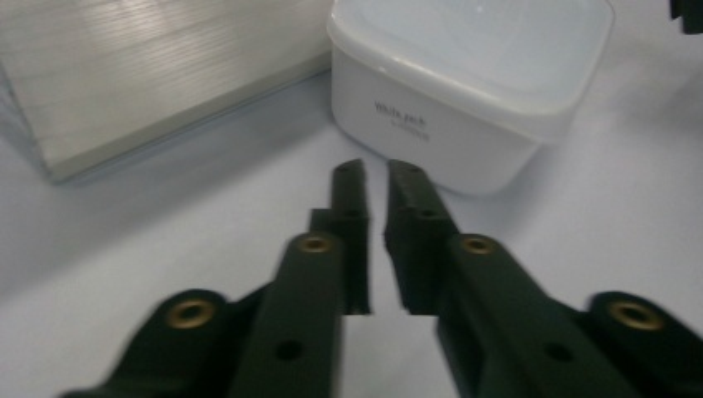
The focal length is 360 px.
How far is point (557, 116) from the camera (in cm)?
13.3
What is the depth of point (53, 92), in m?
0.18
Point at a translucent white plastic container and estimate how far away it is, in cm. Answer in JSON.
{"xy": [461, 73], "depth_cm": 14.0}
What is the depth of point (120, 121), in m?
0.17
